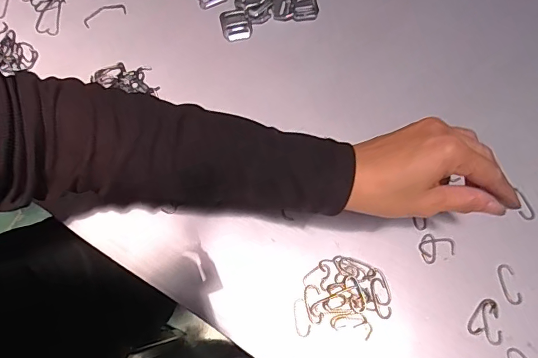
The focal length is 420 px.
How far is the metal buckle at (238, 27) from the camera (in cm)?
44.6
